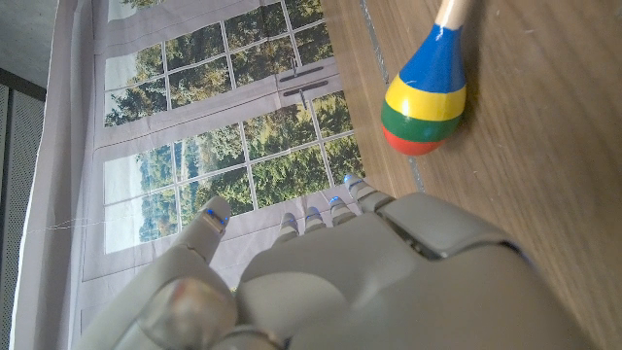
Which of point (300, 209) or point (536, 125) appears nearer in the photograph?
point (536, 125)

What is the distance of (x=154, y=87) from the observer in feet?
2.142

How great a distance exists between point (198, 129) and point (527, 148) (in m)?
0.651

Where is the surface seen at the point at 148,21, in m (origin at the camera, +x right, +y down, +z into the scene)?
(-0.522, -0.481, 0.719)

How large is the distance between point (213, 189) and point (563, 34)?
58.9 cm

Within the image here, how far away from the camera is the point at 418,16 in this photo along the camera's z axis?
0.648 ft

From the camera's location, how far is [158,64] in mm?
672

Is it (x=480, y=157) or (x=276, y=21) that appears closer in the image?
(x=480, y=157)

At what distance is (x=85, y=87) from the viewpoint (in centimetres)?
67.5

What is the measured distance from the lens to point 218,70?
0.642m

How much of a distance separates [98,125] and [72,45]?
0.306 m

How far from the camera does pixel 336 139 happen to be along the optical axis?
0.561 m

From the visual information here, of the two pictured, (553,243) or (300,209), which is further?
(300,209)

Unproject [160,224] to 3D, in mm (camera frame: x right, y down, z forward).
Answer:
(-368, 102, 551)

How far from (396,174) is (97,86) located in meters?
0.895

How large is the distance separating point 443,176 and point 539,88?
0.356 feet

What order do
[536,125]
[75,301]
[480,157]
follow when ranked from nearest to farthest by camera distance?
[536,125] → [480,157] → [75,301]

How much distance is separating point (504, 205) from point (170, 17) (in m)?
0.948

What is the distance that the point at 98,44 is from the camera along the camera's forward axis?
0.719 m

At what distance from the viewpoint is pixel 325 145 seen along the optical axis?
1.838 ft

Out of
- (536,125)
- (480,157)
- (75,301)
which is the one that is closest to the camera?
(536,125)

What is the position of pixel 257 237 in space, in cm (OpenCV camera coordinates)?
(-11.8, 12.7, 52.4)

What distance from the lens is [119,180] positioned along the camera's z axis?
0.589 meters
